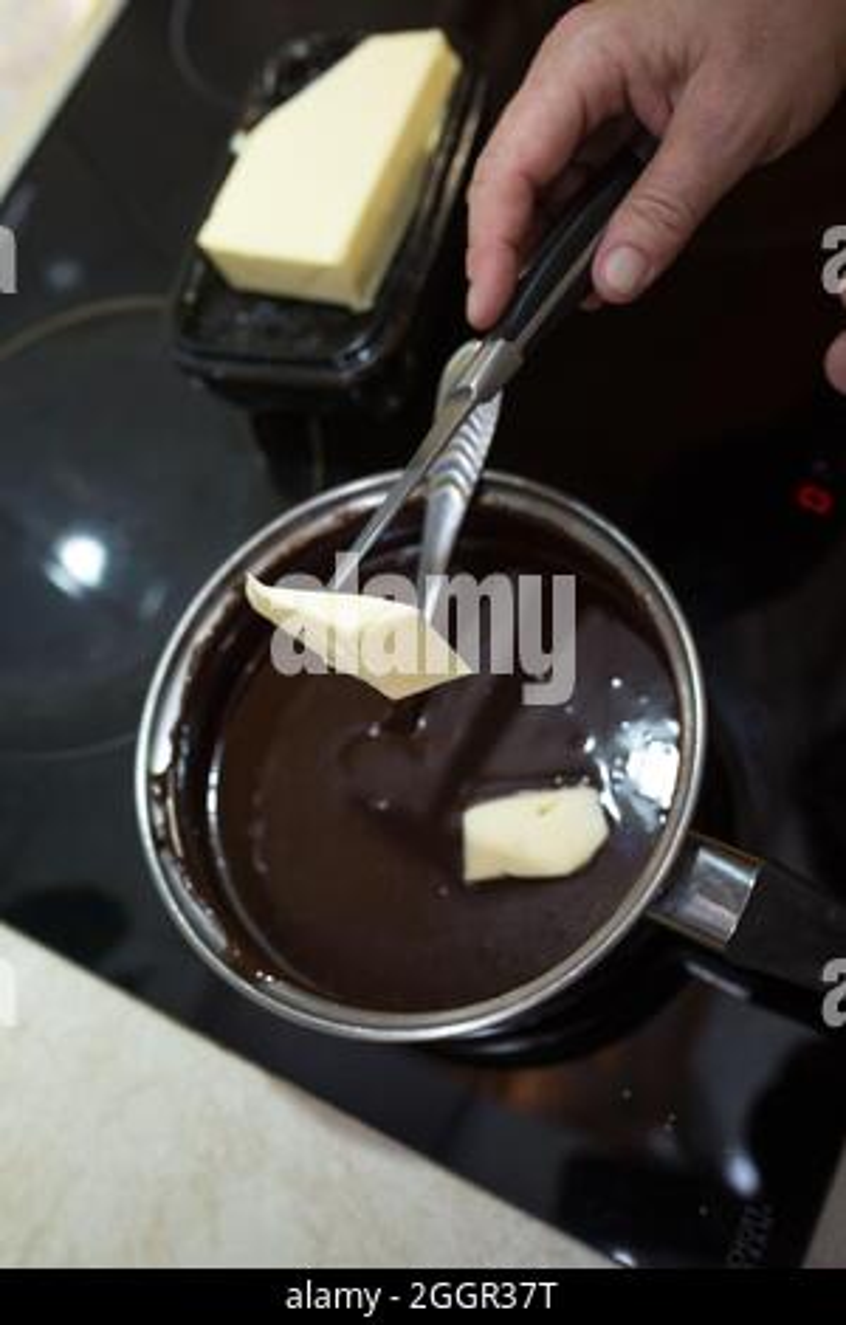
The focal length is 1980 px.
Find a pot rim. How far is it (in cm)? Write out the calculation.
Pixel: (204, 630)
Edge pixels: (187, 940), (650, 568)
Span in the image = √((650 − 187)² + (940 − 568)²) = 594 px
Real span ≈ 17.5 cm
Depth = focal length × real span ÷ span in the image = 1980 × 17.5 ÷ 594 = 58.3 cm
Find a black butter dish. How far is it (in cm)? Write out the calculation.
Pixel: (334, 334)
Edge pixels: (263, 407), (455, 43)
Span in the image = √((455 − 263)² + (407 − 43)²) = 412 px
Real span ≈ 13.9 cm
Depth = focal length × real span ÷ span in the image = 1980 × 13.9 ÷ 412 = 66.8 cm
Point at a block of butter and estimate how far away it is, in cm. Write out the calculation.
Pixel: (334, 176)
Edge pixels: (249, 288), (438, 32)
Span in the image = √((438 − 249)² + (288 − 32)²) = 318 px
Real span ≈ 10.8 cm
Depth = focal length × real span ÷ span in the image = 1980 × 10.8 ÷ 318 = 67.2 cm
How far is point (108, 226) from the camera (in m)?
0.751
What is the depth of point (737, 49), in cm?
60.1
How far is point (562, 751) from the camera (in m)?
0.600
